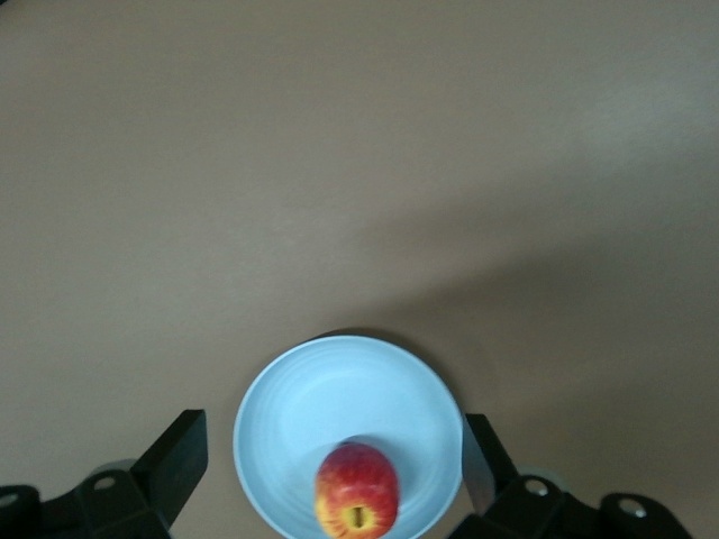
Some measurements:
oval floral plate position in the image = not in the image
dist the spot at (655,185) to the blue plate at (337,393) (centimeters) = 32.6
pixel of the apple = (357,493)
